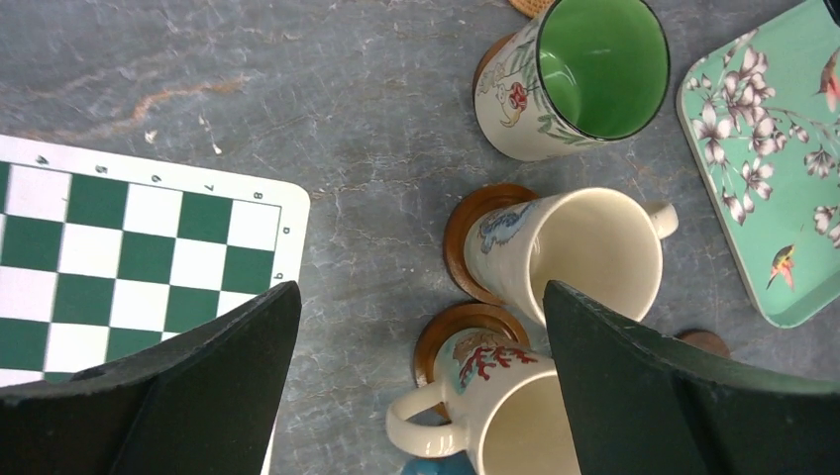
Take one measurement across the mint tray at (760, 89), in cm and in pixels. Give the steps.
Actual size ~ 29.8 cm
Edges: (758, 28), (758, 310)
Apparent size = 310 - 28 = 282 px
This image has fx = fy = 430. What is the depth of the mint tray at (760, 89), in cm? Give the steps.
Distance = focal length * actual size / apparent size = 430 * 29.8 / 282 = 45.4 cm
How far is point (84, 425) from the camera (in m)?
0.06
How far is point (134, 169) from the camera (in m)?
0.32
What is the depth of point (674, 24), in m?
0.43
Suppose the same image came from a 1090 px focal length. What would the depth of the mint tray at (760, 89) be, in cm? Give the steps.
Distance = focal length * actual size / apparent size = 1090 * 29.8 / 282 = 115.2 cm
